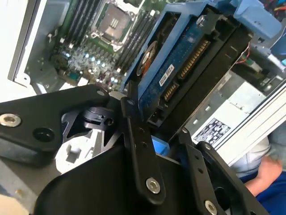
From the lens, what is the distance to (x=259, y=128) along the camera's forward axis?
362mm

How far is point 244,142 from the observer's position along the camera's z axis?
0.38m

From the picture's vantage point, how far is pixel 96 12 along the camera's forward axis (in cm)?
36.9

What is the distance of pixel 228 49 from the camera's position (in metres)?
0.09

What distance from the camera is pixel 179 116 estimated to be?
0.11m

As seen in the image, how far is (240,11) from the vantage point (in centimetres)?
7.9

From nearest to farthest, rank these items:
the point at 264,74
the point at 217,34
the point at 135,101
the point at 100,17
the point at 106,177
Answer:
the point at 106,177 < the point at 217,34 < the point at 135,101 < the point at 264,74 < the point at 100,17

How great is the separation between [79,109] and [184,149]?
0.194 feet

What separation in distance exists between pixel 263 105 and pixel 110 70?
0.34 metres

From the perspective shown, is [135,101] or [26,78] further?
[26,78]

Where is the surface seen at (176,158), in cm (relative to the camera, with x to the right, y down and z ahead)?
(1.9, 2.9, 10.1)

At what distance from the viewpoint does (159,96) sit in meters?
0.11

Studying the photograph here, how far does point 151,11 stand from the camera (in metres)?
0.37

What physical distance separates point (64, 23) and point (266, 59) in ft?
1.34

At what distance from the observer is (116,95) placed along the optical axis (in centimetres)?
11.9

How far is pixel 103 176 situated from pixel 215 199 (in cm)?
4.7

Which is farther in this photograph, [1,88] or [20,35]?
[1,88]

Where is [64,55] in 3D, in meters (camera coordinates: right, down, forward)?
(-0.184, -0.126, 0.409)

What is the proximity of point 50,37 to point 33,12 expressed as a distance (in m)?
0.11

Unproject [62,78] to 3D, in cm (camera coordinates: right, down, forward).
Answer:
(-18.7, -7.2, 40.7)

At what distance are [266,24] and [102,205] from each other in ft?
0.33

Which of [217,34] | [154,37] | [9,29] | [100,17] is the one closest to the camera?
[217,34]

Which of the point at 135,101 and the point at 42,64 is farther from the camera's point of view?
the point at 42,64
